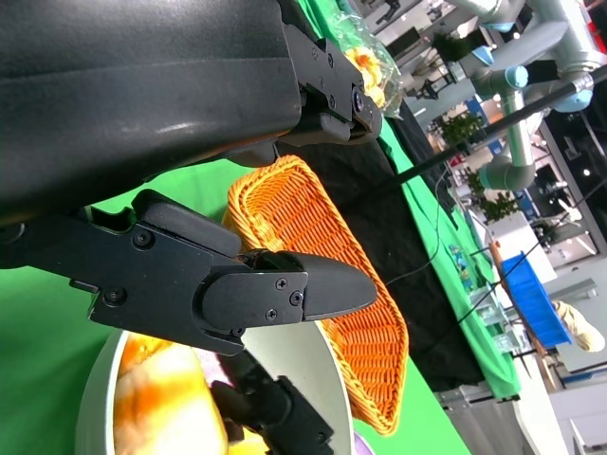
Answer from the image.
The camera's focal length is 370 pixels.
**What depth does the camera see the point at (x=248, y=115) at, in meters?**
0.067 m

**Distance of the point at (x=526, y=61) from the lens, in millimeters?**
1454 mm

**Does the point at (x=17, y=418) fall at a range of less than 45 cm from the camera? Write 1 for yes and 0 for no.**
1

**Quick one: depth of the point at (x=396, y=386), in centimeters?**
40.5 cm

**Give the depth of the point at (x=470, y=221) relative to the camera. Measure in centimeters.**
161.8 cm

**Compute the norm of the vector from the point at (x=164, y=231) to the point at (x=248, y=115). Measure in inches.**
1.2 in

